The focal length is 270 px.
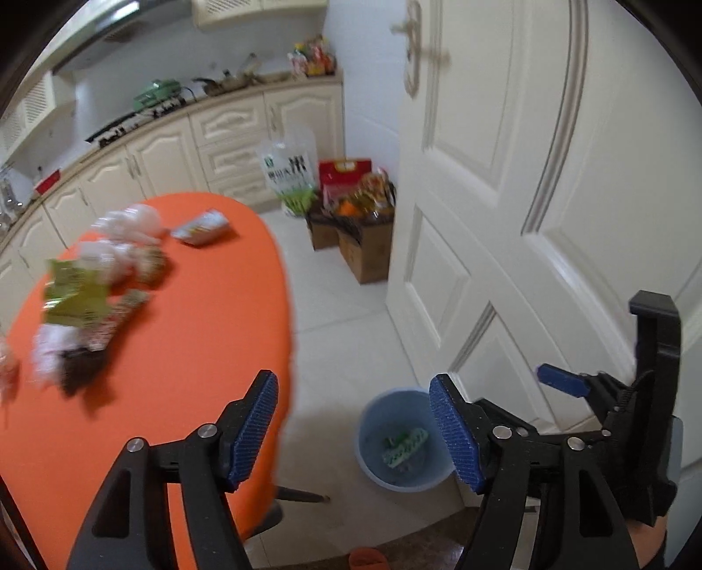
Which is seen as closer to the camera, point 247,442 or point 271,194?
point 247,442

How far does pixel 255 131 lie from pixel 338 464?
147.0 centimetres

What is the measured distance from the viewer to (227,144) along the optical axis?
1145mm

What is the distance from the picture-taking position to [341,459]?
739 mm

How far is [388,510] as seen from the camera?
0.617 metres

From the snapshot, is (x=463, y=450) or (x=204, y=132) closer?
(x=463, y=450)

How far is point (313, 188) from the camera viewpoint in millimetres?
1422

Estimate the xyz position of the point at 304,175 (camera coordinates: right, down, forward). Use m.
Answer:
(-0.238, -0.634, 1.374)

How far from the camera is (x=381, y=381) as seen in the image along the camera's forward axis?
91.9 centimetres

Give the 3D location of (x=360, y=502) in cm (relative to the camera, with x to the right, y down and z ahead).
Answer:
(3.6, 62.3, 64.0)

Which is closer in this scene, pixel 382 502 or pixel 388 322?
pixel 382 502

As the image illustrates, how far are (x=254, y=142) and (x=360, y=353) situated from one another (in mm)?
1136

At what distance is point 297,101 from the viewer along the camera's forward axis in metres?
1.109

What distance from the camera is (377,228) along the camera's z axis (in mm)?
1044

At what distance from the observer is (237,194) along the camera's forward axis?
136.4 centimetres

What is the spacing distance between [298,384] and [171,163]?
4.070 feet

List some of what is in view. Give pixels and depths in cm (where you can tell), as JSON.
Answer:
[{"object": "small printed packet", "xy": [200, 228]}, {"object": "green packet", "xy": [75, 294]}, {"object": "light blue bin", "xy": [386, 480]}, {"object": "round orange table", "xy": [176, 351]}, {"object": "white panelled door", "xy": [527, 176]}, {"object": "cream cabinets", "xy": [176, 154], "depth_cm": 106.1}]

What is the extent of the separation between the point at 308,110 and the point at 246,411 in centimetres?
145.7
